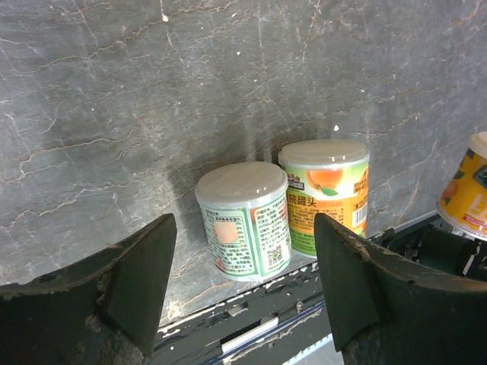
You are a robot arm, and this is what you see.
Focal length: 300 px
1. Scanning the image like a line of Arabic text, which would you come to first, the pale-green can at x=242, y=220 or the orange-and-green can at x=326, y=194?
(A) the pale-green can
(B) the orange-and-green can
(B) the orange-and-green can
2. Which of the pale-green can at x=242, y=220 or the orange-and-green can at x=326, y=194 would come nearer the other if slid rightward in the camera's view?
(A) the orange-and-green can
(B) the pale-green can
(B) the pale-green can
